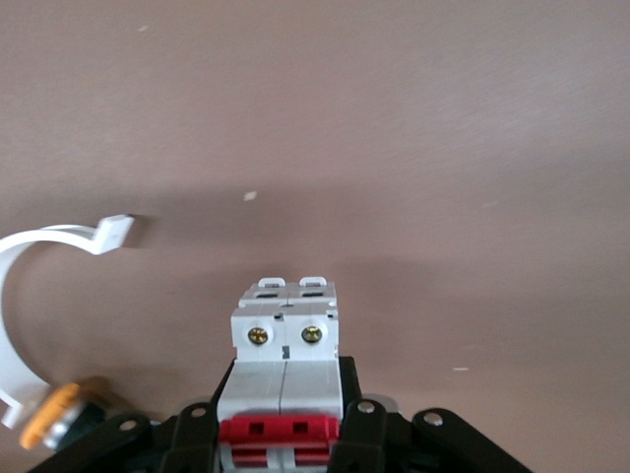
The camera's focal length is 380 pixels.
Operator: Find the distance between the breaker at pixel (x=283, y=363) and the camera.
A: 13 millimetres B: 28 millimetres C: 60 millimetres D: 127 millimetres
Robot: D: 127 millimetres
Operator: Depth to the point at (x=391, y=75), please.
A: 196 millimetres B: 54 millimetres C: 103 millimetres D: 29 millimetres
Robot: A: 196 millimetres
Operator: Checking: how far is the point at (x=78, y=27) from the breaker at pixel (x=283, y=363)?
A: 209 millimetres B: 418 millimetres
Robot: A: 209 millimetres
